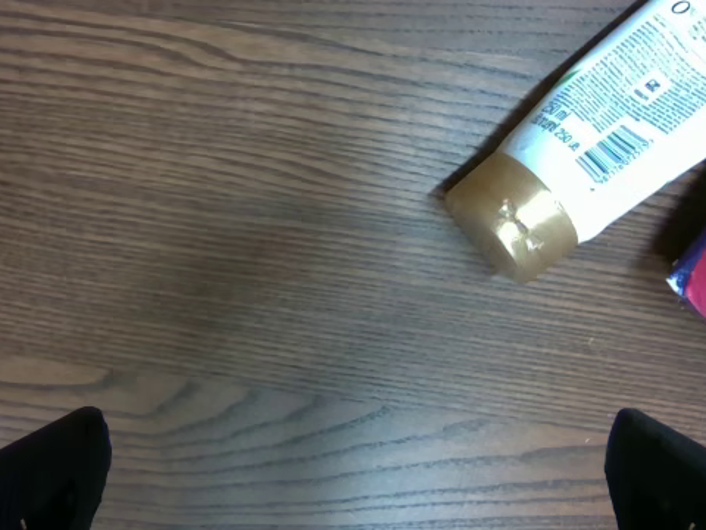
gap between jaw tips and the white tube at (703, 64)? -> about 182 millimetres
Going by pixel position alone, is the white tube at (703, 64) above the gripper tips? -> yes
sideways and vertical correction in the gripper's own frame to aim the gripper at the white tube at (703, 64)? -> right by 127 millimetres, up by 63 millimetres
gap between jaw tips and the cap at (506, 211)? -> about 107 millimetres
